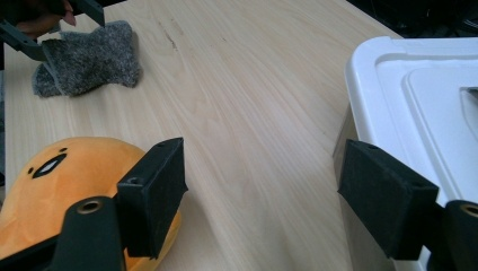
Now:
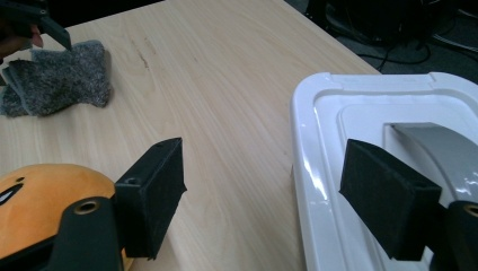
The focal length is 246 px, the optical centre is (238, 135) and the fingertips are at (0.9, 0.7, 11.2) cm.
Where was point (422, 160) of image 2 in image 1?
out of view
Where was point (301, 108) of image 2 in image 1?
[362, 73]
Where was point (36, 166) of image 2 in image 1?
[76, 138]
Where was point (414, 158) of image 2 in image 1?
out of view
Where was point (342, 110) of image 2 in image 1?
[408, 74]
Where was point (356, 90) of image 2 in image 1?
[422, 55]
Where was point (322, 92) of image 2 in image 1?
[384, 56]
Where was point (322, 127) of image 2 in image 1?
[387, 93]
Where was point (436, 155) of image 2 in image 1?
out of view
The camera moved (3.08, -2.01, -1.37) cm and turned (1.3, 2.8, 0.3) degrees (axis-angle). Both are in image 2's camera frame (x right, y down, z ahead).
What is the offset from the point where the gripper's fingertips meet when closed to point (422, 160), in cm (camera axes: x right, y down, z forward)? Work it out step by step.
Same point in image 1: out of view, so can't triangulate
Depth ≈ 14.9 cm
Right of the camera = (x - centre x) × depth / focal length = (422 - 238) × 14.9 / 246 = 11.1 cm
Down from the camera = (y - centre y) × depth / focal length = (160 - 135) × 14.9 / 246 = 1.5 cm
Offset = (right, down, depth) - fingertips = (11.1, 1.5, 14.9) - (0.9, 0.7, 11.2) = (10.2, 0.8, 3.7) cm
Would the fingertips close on that exact spot? no
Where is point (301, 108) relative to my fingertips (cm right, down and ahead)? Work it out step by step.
Same point in image 1: (362, 73)
Lens distortion: small
Without the rotation = (362, 73) rotated by (-1.3, -2.8, -0.3) degrees = (346, 80)
Disparity in x = 346 - 301 = 45 px
Pixels from centre = 346 - 238 = 108 px
Depth = (focal length × move right - pixels from centre × move ahead) / disparity = (246 × 3.08 - 108 × (-1.37)) / 45 = (757.68 - (-147.96)) / 45 = 905.64 / 45 = 20.1 cm
Right of the camera = (x - centre x) × depth / focal length = (301 - 238) × 20.1 / 246 = 5.1 cm
Down from the camera = (y - centre y) × depth / focal length = (108 - 135) × 20.1 / 246 = -2.2 cm
Offset = (right, down, depth) - fingertips = (5.1, -2.2, 20.1) - (0.9, 0.7, 11.2) = (4.2, -2.9, 8.9) cm
Would the fingertips close on that exact spot? no
